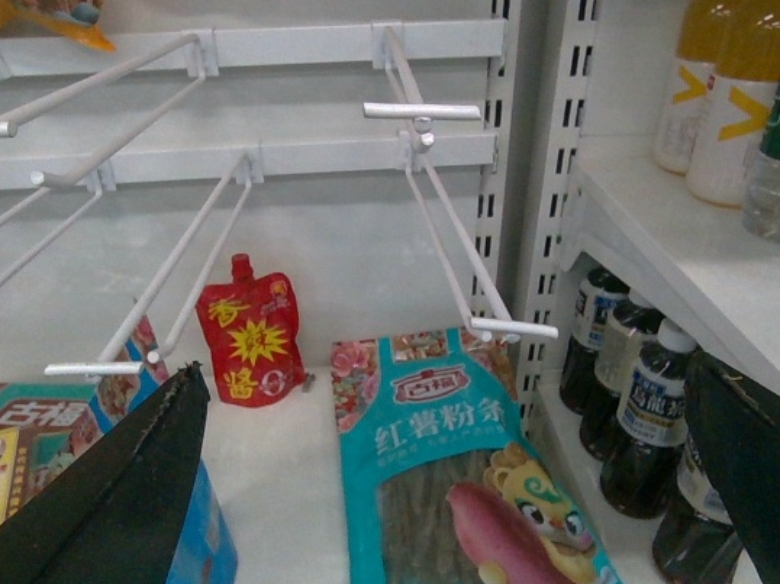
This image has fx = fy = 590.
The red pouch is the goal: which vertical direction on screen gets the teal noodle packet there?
up

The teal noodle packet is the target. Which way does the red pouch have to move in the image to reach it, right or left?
right

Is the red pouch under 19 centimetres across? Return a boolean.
True

